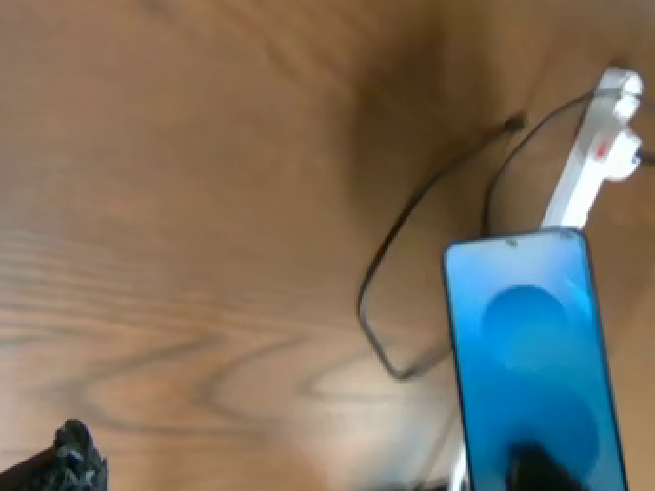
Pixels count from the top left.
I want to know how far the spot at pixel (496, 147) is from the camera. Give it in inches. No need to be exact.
22
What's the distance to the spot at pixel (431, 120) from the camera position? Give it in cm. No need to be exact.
49
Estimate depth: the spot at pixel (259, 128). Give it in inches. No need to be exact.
15
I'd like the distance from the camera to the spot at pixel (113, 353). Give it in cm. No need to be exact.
38
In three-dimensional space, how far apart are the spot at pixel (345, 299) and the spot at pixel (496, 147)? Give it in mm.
205
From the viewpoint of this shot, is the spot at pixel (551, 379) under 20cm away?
No
